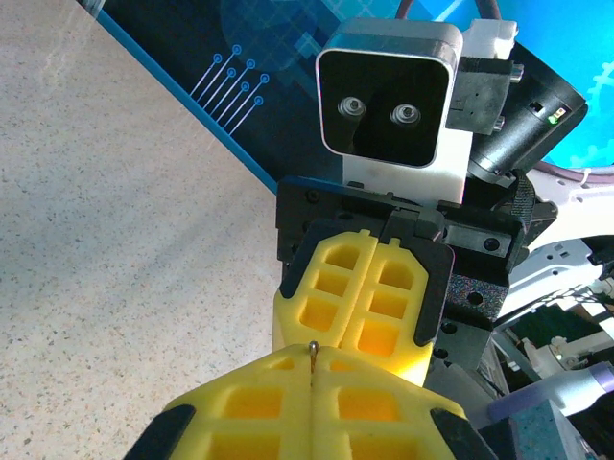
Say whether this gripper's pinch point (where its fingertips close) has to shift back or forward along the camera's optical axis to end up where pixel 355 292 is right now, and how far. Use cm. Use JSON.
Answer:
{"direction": "forward", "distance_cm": 2.4}

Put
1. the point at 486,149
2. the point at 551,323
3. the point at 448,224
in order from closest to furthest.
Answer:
the point at 448,224 < the point at 486,149 < the point at 551,323

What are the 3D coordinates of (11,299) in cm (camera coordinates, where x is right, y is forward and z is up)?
(-23.5, 29.5, -5.6)

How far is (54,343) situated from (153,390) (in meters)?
0.09

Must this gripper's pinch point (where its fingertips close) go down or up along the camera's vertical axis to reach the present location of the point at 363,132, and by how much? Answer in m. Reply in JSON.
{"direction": "up", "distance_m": 0.069}

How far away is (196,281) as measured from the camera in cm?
44.7

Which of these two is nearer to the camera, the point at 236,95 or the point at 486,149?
the point at 486,149

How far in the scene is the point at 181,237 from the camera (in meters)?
0.48

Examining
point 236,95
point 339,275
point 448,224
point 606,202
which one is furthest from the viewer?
point 236,95

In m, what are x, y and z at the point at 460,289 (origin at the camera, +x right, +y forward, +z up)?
(0.063, 0.153, -0.025)

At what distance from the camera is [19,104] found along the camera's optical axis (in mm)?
421

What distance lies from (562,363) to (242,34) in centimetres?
134.5

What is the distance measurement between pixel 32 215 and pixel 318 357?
1.243 ft

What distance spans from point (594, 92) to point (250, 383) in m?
0.76

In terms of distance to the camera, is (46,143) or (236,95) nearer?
(46,143)

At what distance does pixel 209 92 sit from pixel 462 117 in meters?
0.72

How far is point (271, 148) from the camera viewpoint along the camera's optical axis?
76.8 centimetres

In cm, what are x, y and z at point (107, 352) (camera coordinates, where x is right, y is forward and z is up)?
(-17.3, 32.2, -10.7)

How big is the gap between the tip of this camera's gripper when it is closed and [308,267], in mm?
39

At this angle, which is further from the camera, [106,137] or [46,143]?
[106,137]

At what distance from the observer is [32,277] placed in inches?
12.44

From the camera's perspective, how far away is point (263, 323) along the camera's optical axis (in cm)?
48.4

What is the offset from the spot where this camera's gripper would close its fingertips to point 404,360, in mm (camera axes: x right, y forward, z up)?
(26, 10, -2)

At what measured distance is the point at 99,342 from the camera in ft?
1.05

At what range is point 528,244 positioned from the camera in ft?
0.88

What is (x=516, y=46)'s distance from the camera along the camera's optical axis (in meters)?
0.17

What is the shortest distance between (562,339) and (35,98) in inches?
60.41
